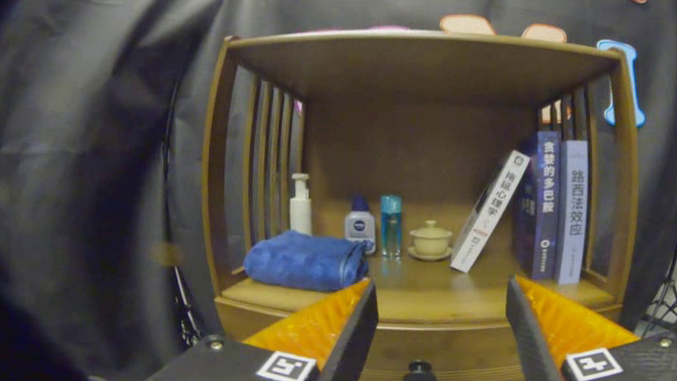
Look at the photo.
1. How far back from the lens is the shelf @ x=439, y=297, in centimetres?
Maybe 40.3 cm.
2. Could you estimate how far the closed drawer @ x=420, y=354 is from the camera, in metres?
It's 0.320 m away.
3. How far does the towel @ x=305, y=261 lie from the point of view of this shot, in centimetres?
I'd estimate 44.3 cm.
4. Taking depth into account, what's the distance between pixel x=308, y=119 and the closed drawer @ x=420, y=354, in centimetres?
Straight line: 58.5 cm.
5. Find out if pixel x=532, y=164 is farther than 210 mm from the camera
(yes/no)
yes
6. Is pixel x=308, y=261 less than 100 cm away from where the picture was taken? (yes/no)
yes
